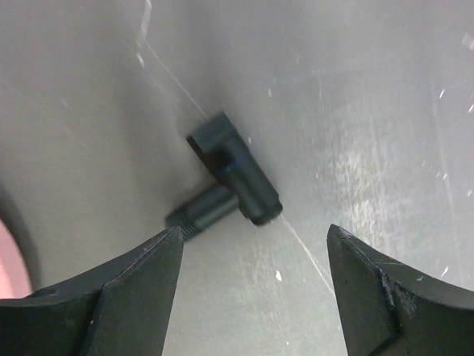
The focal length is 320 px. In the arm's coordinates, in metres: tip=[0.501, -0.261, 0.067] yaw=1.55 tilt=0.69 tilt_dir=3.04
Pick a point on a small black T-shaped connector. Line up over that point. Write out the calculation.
Small black T-shaped connector: pixel (244, 189)
Where the gripper would land: (250, 220)
Offset right in the image ~ -0.003 m
Offset up in the image ~ 0.019 m
Image right, in the arm's axes = (cos(yaw), sin(yaw)) = (cos(1.55), sin(1.55)) = (0.021, 1.000)
Image up, in the arm's axes = (-sin(yaw), cos(yaw)) = (-1.000, 0.021)
Move = offset right * image right + offset up * image up = -0.003 * (0.021, 1.000) + 0.019 * (-1.000, 0.021) = (-0.019, -0.003) m
New position = tip + move = (0.501, -0.261) + (-0.019, -0.003) = (0.482, -0.264) m
Distance to move = sqrt((-0.019)**2 + (-0.003)**2) = 0.019 m
Already lined up (within 0.02 m)? 0.019 < 0.02, so yes
